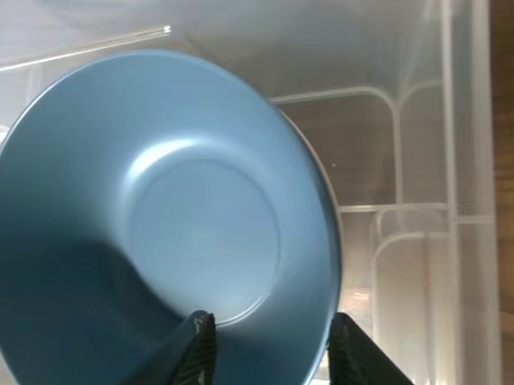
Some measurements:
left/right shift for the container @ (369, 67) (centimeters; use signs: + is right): 5.8
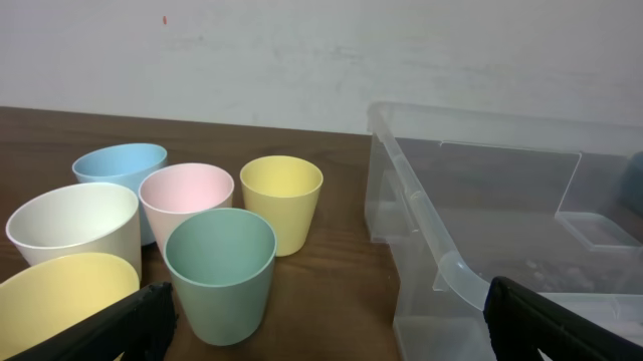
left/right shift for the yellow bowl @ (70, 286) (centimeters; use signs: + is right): -16.0
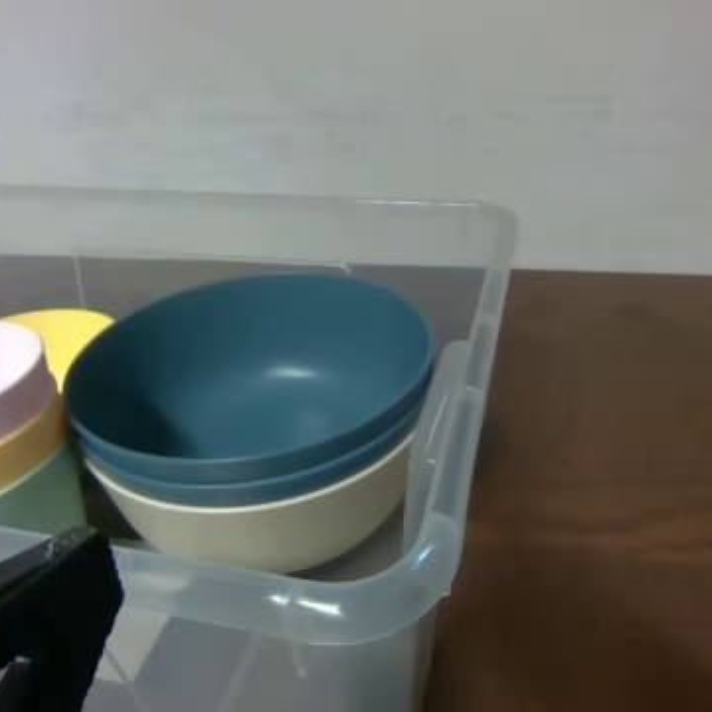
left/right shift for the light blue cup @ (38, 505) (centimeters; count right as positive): -14.9
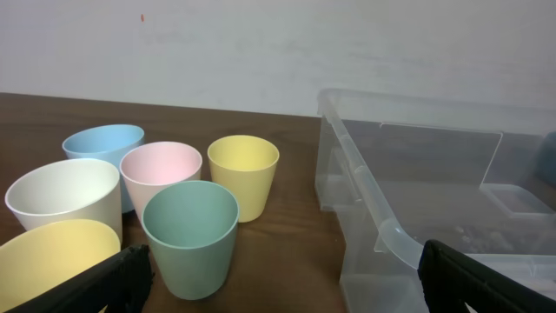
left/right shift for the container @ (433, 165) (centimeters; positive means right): 23.3
